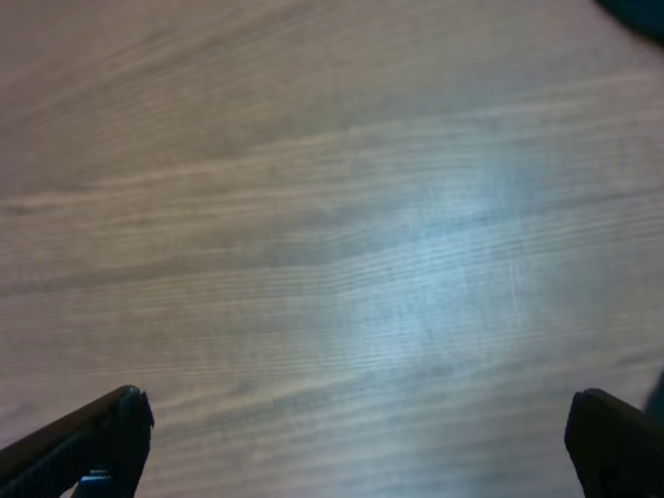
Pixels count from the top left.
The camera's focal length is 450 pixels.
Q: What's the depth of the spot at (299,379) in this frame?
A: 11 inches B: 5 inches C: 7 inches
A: A
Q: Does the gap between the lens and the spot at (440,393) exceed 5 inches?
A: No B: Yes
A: B
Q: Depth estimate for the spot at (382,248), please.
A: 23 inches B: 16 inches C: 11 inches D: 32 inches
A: C
